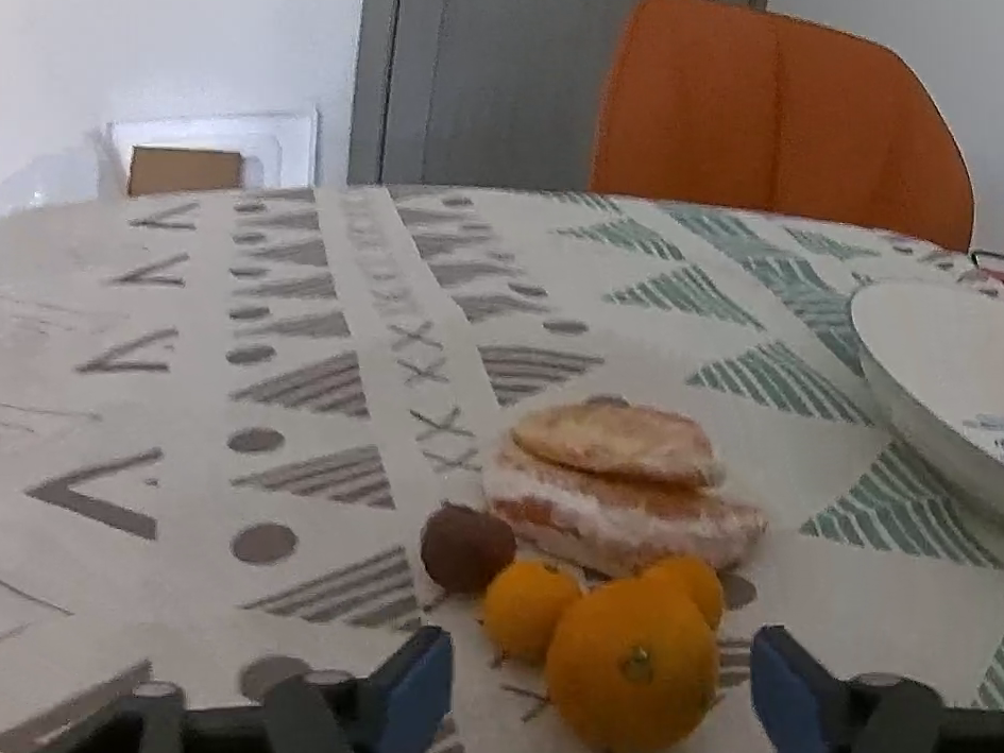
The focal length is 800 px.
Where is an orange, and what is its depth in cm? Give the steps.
Location: (634, 659)
Opposite edges: (584, 596), (680, 740)
Size in the image = sqrt((680 - 584)^2 + (740 - 596)^2) = 173 px
Actual size ≈ 3.8 cm
Depth = focal length * actual size / size in the image = 800 * 3.8 / 173 = 17.6 cm
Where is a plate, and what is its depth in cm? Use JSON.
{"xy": [953, 362], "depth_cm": 36.1}
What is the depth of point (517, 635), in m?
0.183
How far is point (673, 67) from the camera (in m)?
0.705
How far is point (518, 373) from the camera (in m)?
0.296
